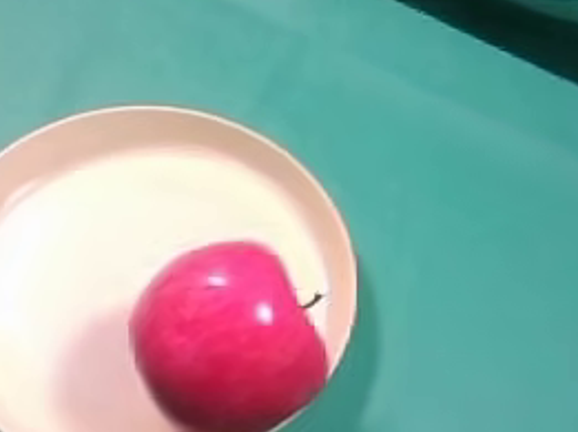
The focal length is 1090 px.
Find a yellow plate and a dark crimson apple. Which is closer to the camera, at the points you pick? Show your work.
Yellow plate: at (25, 238), depth ≈ 49.5 cm
Dark crimson apple: at (229, 335), depth ≈ 40.3 cm
Comparison: 40.3 < 49.5
Closer: dark crimson apple
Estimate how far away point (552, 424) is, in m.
0.47
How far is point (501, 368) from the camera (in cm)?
48.5
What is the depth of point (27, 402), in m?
0.46
